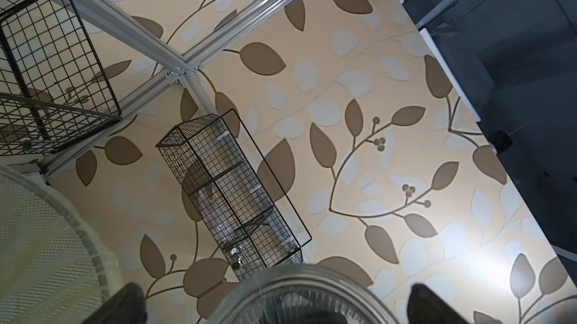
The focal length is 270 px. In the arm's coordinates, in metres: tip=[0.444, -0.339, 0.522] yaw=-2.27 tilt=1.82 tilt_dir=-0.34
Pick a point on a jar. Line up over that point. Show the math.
Jar: pixel (307, 301)
Going straight down, the gripper lands at: (276, 297)
Offset right in the image ≈ 0.009 m
Offset up in the image ≈ 0.003 m
Image right, in the arm's axes = (cos(yaw), sin(yaw)) = (cos(-2.27), sin(-2.27)) = (-0.644, -0.765)
Image up, in the arm's axes = (-sin(yaw), cos(yaw)) = (0.765, -0.644)
Move = offset right × image right + offset up × image up = 0.009 × (-0.644, -0.765) + 0.003 × (0.765, -0.644) = (-0.004, -0.009) m
Target = tip + move = (0.444, -0.339) + (-0.004, -0.009) = (0.440, -0.348) m
Length of the move = √((-0.004)² + (-0.009)²) = 0.010 m
Already lined up (within 0.02 m)? 0.010 < 0.02, so yes
